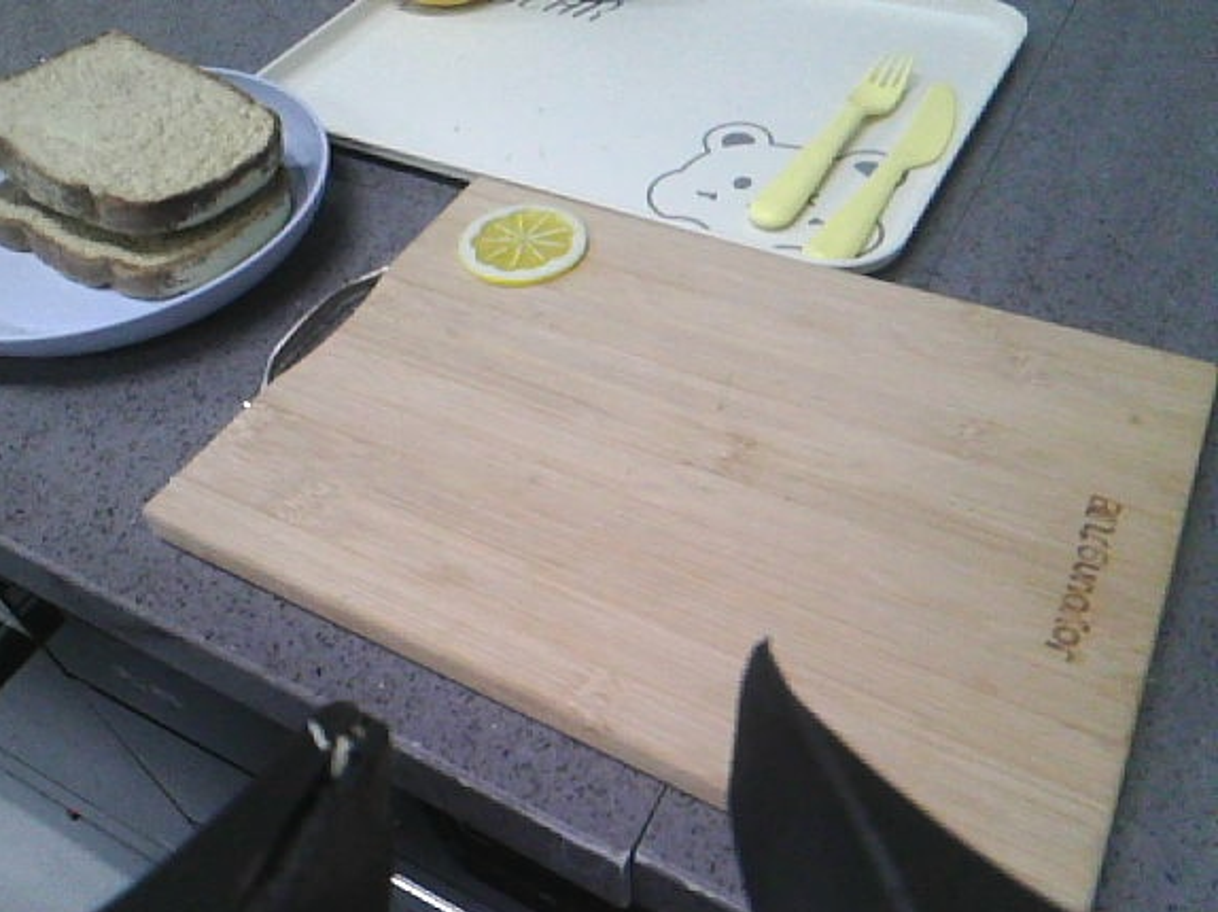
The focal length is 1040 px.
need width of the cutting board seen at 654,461 ~32.7 cm
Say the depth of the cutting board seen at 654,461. ~38.5 cm
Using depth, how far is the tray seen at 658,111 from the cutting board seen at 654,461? ~26.4 cm
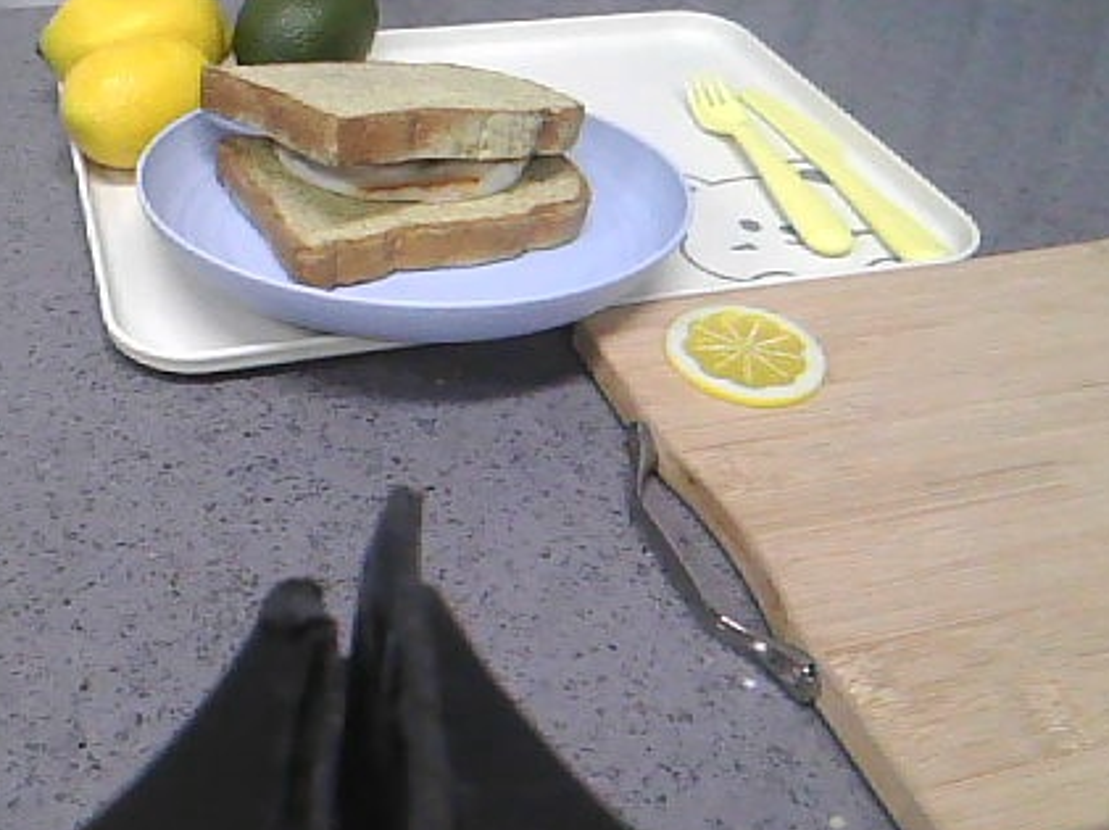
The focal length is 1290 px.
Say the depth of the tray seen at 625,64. ~70.9 cm
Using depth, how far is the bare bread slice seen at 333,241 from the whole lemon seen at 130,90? ~13.8 cm
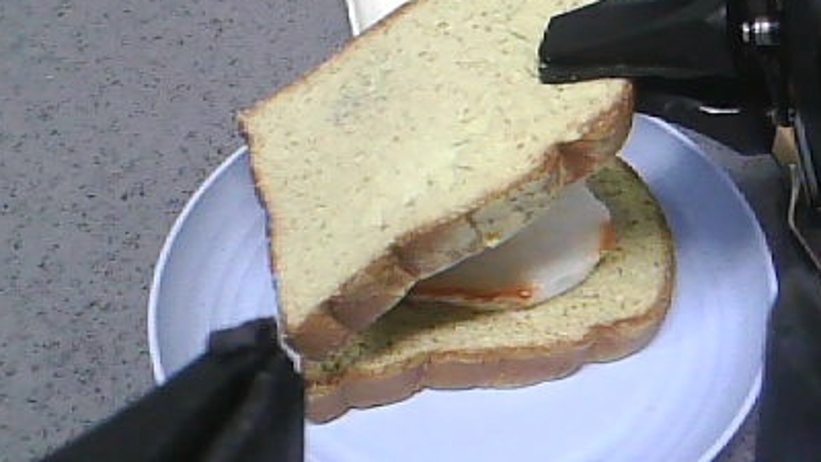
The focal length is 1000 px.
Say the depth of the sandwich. ~30.9 cm
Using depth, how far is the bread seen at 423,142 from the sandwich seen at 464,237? ~3.5 cm
